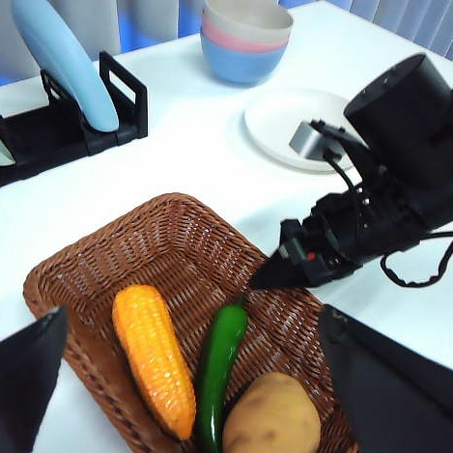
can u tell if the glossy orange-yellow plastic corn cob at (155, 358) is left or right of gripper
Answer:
From what I can see, left.
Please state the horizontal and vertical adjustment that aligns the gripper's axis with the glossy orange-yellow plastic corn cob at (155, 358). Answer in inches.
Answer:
You'd move 1.2 inches to the left and 5.7 inches down.
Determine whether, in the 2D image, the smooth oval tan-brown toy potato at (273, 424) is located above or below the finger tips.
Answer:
The smooth oval tan-brown toy potato at (273, 424) appears below the finger tips in the 2D image.
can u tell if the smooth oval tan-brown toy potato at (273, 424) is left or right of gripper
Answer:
From what I can see, right.
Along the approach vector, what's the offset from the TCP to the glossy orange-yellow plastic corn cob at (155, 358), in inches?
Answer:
6.9 inches from the fingertips.
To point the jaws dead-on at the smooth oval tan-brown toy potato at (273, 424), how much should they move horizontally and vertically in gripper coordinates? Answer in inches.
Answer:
To line the gripper up with the smooth oval tan-brown toy potato at (273, 424) in its own frame, it should move 2.1 inches to the right and 6.3 inches down.
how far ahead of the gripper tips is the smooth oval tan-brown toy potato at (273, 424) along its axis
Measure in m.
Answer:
About 0.123 metres.
